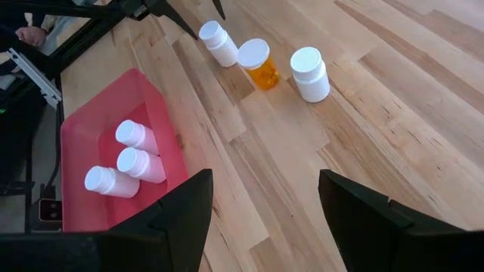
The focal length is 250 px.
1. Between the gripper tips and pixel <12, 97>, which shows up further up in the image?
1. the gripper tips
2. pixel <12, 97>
2
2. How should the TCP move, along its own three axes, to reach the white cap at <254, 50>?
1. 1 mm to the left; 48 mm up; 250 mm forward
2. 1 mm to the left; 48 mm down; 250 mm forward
1
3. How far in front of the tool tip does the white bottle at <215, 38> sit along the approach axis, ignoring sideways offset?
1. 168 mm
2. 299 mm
2
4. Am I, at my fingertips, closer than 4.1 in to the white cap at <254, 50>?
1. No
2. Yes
1
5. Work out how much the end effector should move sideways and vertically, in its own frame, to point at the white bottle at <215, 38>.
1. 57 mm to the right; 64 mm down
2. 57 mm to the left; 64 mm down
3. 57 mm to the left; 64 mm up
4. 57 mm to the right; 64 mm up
3
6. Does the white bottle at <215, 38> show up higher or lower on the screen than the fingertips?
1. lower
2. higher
2
